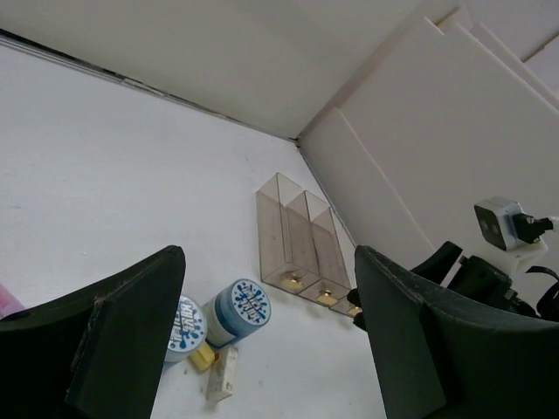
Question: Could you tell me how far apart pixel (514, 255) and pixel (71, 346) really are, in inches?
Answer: 13.5 in

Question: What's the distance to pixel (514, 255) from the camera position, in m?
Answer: 0.303 m

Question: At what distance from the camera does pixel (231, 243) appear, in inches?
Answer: 22.1 in

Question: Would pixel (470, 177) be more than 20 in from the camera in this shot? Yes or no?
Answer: Yes

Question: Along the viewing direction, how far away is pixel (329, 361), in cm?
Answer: 55.8 cm

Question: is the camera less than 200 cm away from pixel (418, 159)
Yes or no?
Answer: Yes

